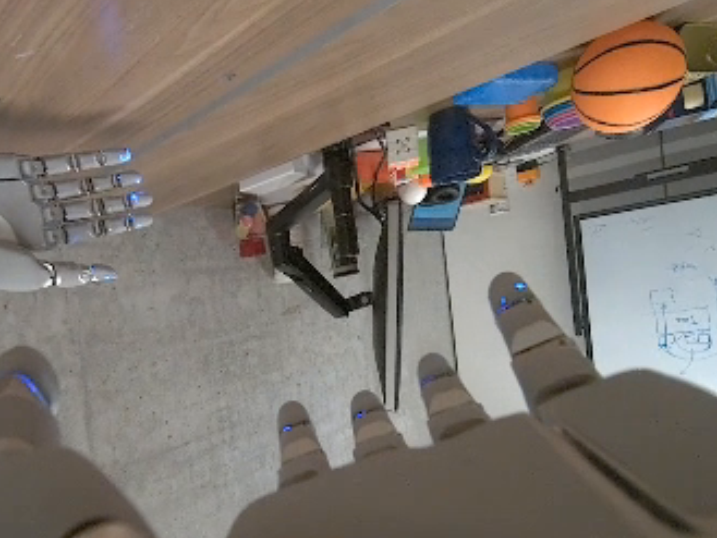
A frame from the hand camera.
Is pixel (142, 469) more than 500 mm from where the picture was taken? yes
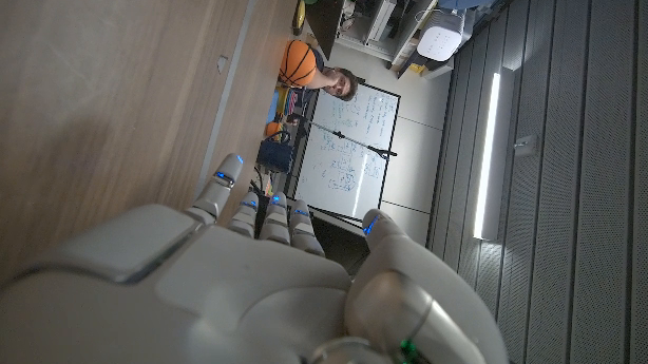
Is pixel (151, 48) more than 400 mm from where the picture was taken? no
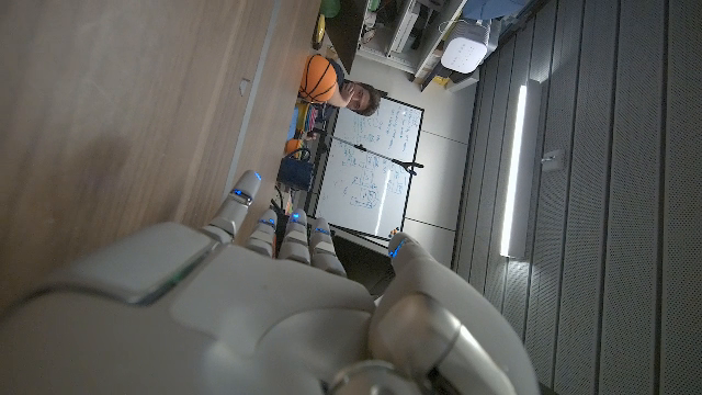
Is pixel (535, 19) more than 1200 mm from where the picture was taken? yes
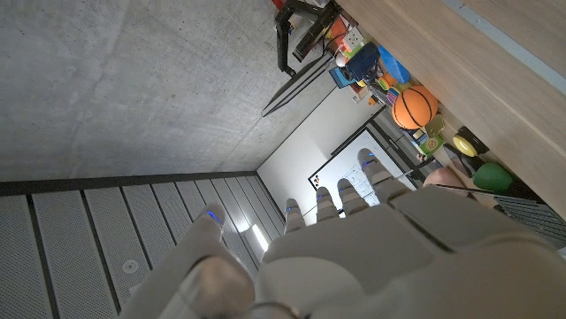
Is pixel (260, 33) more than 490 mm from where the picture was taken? yes
